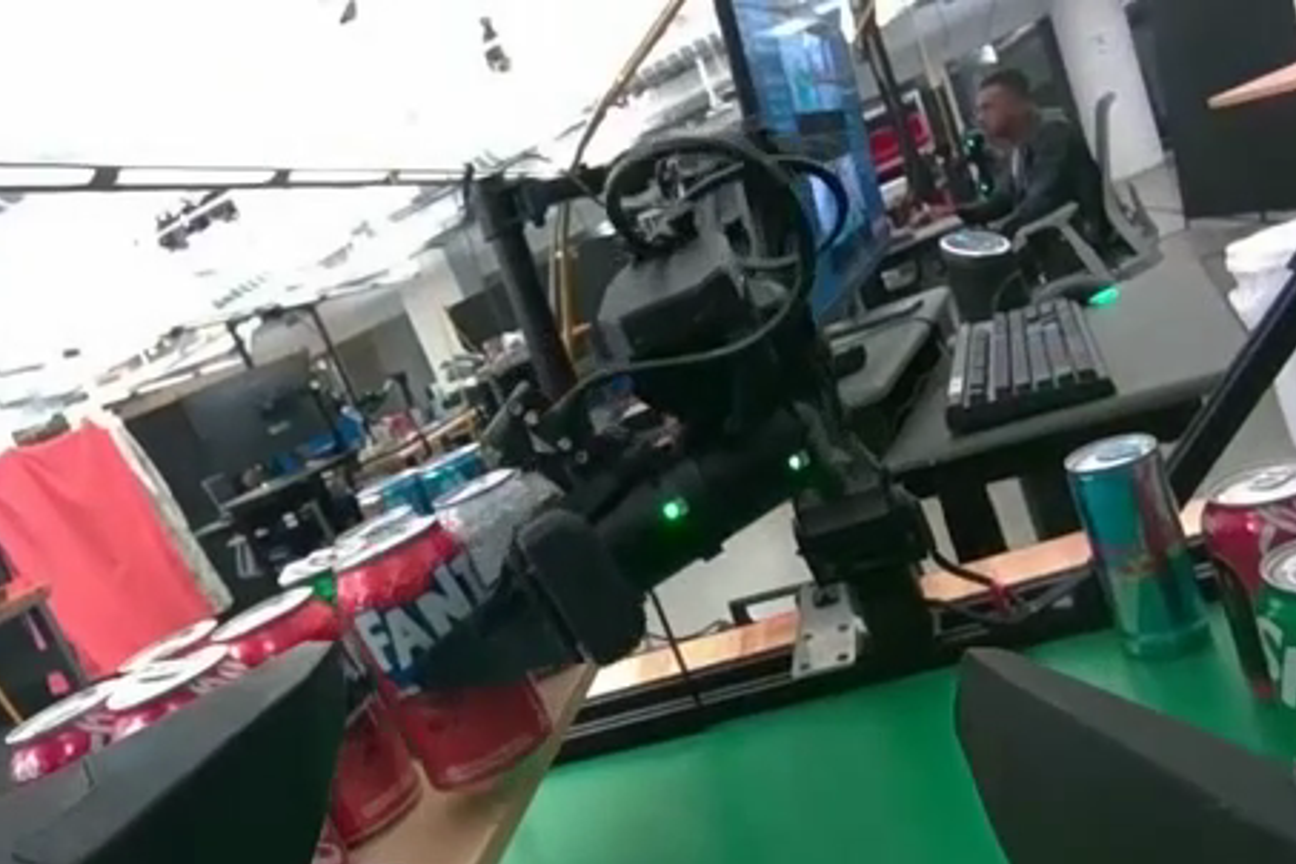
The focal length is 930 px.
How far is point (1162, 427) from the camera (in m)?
0.858
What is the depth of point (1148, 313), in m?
1.103
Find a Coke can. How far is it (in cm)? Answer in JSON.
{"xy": [61, 733], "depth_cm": 40.4}
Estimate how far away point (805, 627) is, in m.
0.787
